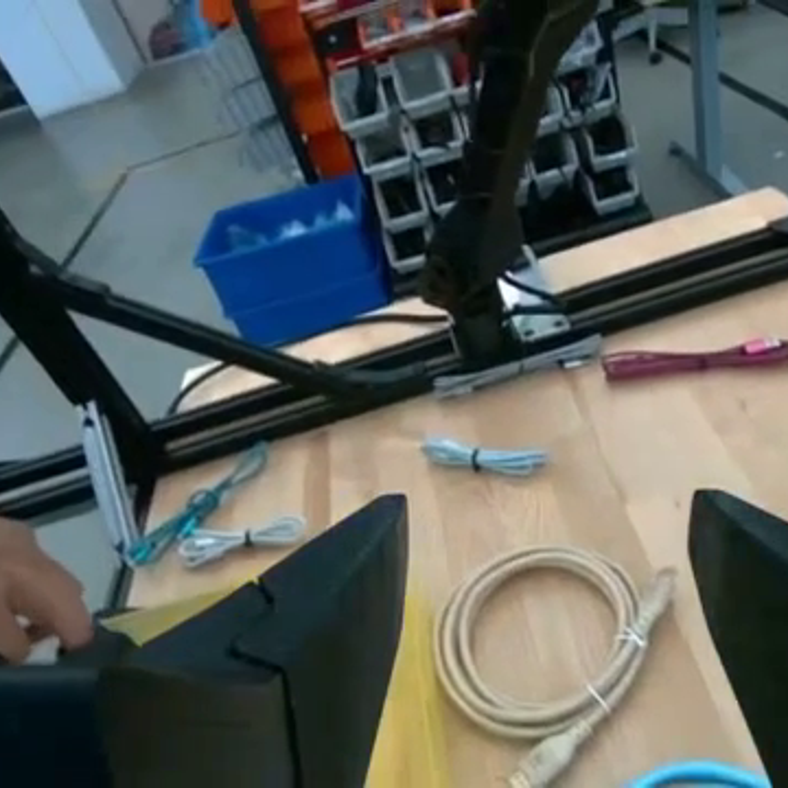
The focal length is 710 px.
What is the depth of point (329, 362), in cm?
77.1
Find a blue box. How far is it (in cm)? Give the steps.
Position in the image: (296, 283)
Endpoints: (213, 287), (374, 242)
Apparent size = sqrt((374 - 213)^2 + (287 - 242)^2) = 167 px
Physical size ≈ 53.1 cm
Depth = focal length * physical size / apparent size = 710 * 53.1 / 167 = 225.8 cm
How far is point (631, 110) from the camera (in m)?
3.33
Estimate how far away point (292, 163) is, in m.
2.62
